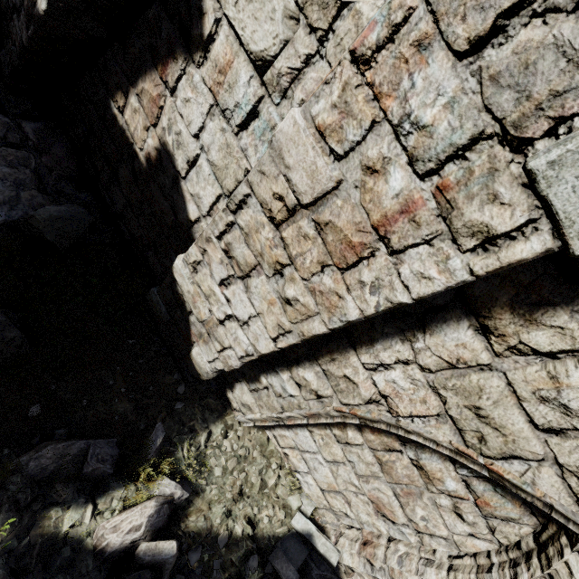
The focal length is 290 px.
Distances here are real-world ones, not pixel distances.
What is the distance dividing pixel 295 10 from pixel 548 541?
4068mm

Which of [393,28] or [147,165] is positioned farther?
[147,165]

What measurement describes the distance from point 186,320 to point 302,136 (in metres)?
2.57

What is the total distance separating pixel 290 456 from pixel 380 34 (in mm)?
4620

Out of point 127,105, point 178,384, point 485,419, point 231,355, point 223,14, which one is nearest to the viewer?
point 485,419

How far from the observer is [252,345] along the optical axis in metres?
2.78

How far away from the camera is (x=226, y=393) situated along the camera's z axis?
4.24m

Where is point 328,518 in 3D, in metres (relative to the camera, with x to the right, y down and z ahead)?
(0.56, 3.25, 4.10)

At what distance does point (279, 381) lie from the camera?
330cm

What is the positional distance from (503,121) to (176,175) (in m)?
3.00

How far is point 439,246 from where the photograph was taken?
145 cm

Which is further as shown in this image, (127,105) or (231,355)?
(127,105)

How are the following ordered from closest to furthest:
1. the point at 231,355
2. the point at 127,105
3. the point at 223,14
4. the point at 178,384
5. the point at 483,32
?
the point at 483,32, the point at 223,14, the point at 231,355, the point at 127,105, the point at 178,384

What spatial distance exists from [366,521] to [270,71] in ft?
15.8

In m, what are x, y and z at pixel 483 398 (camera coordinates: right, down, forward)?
(1.28, 0.72, 1.91)

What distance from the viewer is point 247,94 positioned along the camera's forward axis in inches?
89.3

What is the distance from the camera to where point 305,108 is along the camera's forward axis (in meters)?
1.65

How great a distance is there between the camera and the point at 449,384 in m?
2.03

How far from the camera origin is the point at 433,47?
1.20 metres

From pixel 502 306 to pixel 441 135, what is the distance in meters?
1.03

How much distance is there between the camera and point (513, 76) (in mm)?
1088

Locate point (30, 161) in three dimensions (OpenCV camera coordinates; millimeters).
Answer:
(-3854, -1903, 4305)

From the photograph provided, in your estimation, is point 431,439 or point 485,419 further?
point 431,439
